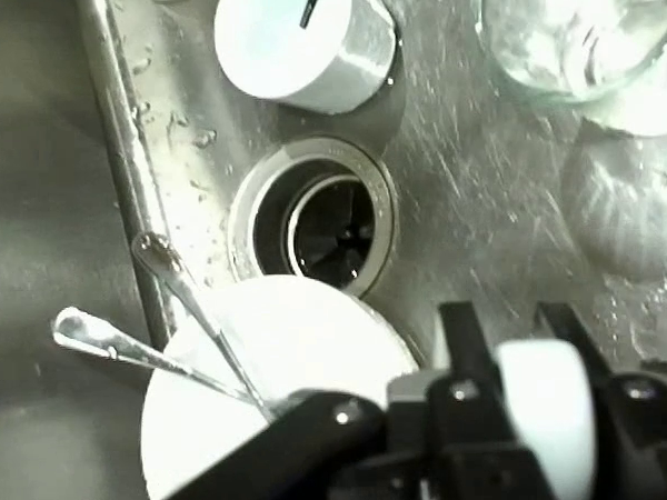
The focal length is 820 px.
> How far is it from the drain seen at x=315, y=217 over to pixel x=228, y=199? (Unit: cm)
6.9 cm.
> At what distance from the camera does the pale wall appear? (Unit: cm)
Not found.
